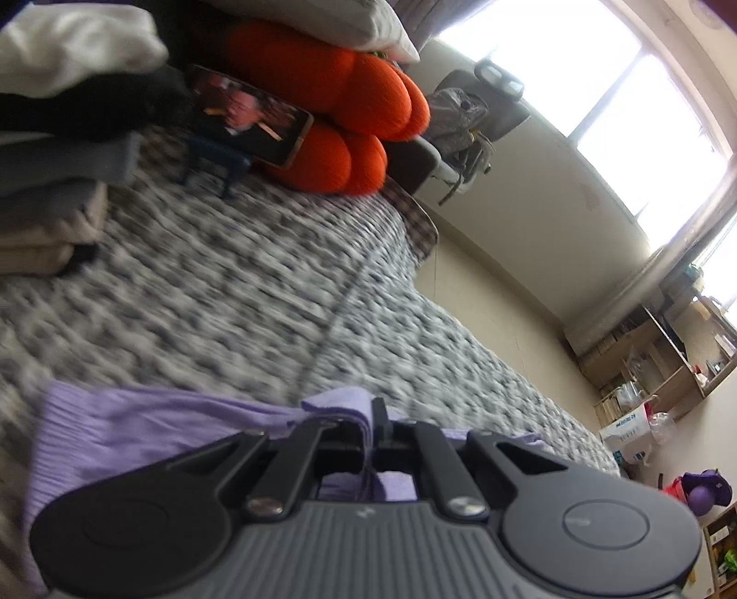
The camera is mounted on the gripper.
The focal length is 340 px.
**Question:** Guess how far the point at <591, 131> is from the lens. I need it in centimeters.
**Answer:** 168.1 cm

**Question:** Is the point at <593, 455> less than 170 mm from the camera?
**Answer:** No

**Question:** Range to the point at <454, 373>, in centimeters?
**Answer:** 33.8 cm

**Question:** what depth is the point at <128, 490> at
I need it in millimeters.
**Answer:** 60 mm

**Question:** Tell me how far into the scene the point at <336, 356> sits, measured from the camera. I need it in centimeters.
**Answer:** 26.7 cm

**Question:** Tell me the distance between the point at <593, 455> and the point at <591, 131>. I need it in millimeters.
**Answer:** 2302 mm

